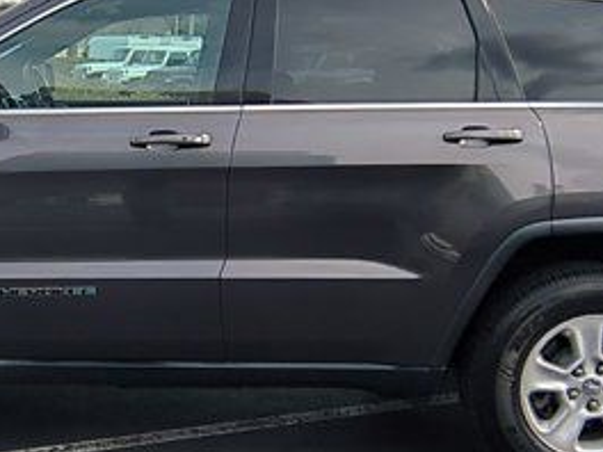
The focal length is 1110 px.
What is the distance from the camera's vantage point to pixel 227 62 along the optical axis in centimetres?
389

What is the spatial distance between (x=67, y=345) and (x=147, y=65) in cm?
104

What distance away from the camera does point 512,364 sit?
4014 mm

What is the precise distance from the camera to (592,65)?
412 cm

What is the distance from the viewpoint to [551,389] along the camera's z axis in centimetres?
408

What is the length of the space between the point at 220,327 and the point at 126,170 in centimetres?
64

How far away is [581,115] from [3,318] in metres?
2.14

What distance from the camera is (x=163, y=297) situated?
12.5ft

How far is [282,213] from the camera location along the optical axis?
3820mm

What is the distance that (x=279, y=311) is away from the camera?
3.86 meters

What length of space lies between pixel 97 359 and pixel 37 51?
3.68 feet

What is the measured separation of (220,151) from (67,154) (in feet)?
1.72

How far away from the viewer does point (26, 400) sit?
4819mm

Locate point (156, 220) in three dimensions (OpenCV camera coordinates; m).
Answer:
(-0.50, -0.02, 3.77)

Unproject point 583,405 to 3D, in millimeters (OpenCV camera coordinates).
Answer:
(994, 638, 4104)

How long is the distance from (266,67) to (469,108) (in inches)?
28.4

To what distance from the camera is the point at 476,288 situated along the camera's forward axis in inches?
155

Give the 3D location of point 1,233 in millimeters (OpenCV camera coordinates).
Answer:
(-1032, 28, 3717)
